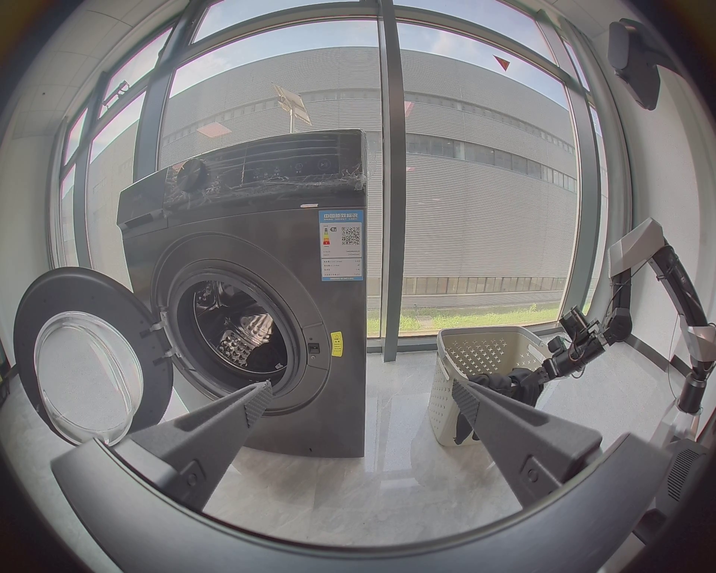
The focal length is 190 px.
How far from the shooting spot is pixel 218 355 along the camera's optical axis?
0.458 metres

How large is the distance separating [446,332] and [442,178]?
71.3 centimetres

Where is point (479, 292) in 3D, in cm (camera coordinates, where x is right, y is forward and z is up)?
(71.7, 103.1, -3.7)

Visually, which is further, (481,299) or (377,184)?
(481,299)

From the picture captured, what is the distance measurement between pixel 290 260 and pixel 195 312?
36.0 cm

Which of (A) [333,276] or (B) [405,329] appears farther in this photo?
(B) [405,329]

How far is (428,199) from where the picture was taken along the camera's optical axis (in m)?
0.856

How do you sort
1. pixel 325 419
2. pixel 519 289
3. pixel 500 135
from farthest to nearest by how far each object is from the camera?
pixel 519 289 > pixel 500 135 > pixel 325 419

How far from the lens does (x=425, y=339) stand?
1.088 m

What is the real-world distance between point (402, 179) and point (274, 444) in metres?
1.059

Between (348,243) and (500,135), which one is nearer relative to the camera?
(348,243)

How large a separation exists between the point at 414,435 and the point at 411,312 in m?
0.629

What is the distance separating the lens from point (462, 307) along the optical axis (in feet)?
3.477

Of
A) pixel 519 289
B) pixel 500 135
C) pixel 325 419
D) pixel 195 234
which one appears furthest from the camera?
pixel 519 289

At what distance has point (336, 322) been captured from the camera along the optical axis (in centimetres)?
33.5

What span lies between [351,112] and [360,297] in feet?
3.139

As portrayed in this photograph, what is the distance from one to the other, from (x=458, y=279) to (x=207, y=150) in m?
1.581

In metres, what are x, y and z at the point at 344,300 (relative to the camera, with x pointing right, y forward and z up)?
(-0.022, 0.323, -0.024)

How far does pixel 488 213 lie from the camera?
0.876 m

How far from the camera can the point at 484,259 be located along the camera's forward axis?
3.165 feet

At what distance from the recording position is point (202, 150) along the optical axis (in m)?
0.765

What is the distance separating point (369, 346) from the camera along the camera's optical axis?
1054 mm

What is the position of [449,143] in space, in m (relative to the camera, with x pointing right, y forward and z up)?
(0.443, 0.751, 0.688)
